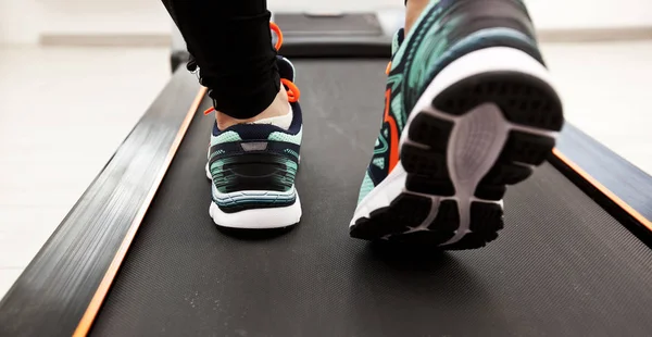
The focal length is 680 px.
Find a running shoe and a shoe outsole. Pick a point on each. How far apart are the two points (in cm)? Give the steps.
Running shoe: pixel (256, 167), depth ≈ 65.5 cm
Shoe outsole: pixel (435, 166), depth ≈ 49.2 cm
Offset in the image plane ≈ 14.6 cm
Depth offset = 65.5 − 49.2 = 16.3 cm
Total distance = √(offset in the image plane² + depth offset²) = √(14.6² + 16.3²) = 21.9 cm
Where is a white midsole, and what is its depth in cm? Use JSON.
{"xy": [463, 136], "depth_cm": 48.0}
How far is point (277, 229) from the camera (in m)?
0.667
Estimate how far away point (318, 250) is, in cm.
64.7
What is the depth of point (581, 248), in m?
0.674
